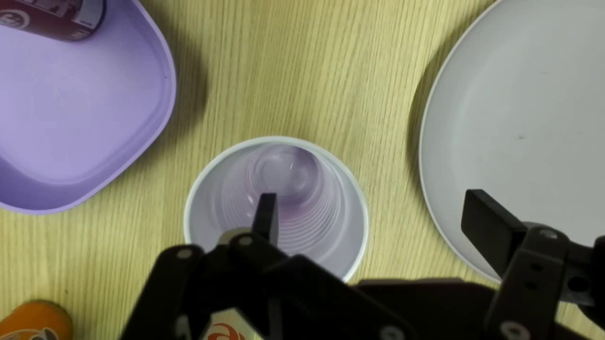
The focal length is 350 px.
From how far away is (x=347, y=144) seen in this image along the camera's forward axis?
288 mm

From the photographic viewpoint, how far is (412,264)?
311mm

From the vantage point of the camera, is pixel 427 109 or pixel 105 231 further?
pixel 105 231

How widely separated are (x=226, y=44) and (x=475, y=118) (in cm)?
20.9

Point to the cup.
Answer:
(326, 226)

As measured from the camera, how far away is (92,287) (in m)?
0.304

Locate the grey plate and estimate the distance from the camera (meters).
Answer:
[501,113], 0.285 meters

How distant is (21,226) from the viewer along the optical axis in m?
0.290

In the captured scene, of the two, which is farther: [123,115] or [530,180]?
[530,180]

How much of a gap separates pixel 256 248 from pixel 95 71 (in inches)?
9.27

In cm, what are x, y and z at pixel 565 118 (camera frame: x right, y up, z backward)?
(21.6, 4.3, -28.8)

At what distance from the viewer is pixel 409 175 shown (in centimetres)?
29.6

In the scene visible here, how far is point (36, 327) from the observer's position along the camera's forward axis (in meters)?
0.280

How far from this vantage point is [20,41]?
260mm

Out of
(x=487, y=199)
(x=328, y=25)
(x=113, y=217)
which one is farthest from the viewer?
(x=113, y=217)

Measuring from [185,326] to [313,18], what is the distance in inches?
9.54

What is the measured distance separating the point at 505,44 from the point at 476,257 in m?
0.179

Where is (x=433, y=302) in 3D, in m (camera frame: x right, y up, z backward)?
(0.033, -0.034, -0.088)

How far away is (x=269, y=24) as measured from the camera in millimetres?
266
